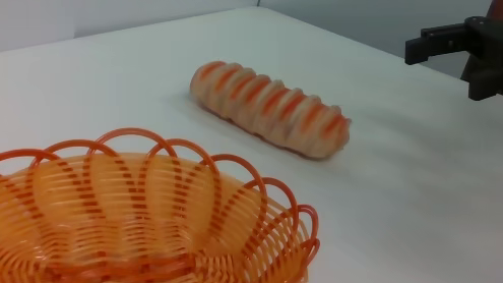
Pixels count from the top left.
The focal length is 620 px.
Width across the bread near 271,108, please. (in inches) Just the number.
2.0
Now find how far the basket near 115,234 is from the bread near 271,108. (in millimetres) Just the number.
200
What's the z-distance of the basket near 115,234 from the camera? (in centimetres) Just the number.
32.4
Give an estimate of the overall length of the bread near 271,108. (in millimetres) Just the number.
139
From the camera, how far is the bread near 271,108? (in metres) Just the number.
0.493
